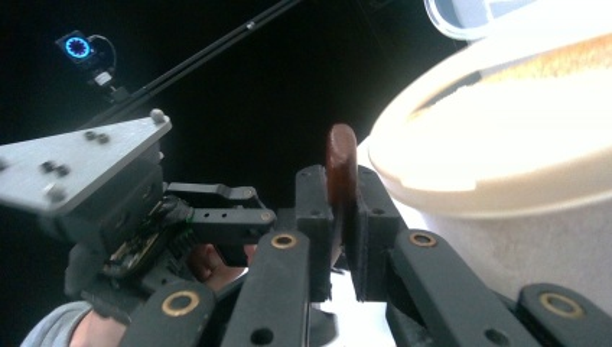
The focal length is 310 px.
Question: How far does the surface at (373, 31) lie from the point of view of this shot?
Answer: Around 139.6 centimeters

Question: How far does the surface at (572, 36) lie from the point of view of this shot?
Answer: Around 19.7 centimeters

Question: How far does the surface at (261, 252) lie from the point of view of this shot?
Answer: Around 6.7 centimeters

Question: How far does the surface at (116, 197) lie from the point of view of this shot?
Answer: Around 15.9 centimeters

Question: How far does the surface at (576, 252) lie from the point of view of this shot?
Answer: Around 14.5 centimeters

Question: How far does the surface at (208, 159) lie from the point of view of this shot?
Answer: Around 113.5 centimeters

